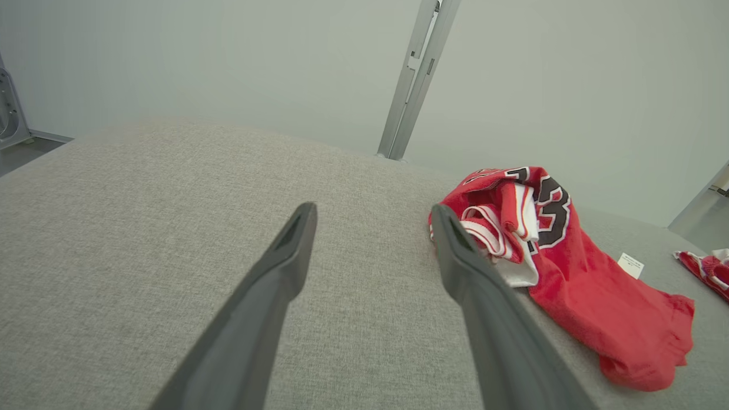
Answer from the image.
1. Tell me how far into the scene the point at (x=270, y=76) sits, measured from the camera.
roughly 67.4 cm
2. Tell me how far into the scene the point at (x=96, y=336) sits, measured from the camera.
roughly 16.2 cm
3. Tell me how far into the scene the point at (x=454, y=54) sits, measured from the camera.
roughly 64.2 cm
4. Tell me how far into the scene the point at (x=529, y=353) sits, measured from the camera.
roughly 5.7 cm
